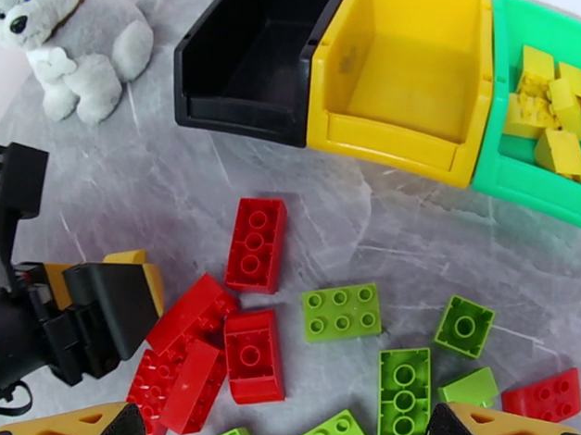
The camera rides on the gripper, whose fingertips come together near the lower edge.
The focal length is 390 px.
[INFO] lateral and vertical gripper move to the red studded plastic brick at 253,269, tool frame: Left by 2.3 cm / down by 6.0 cm
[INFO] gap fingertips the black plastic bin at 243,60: 35.5 cm
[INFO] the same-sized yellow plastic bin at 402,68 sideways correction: Right by 10.6 cm
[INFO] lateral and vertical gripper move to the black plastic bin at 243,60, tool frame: Left by 4.2 cm / up by 7.1 cm
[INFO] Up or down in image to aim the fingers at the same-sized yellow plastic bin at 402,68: Up
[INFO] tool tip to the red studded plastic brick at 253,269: 18.1 cm
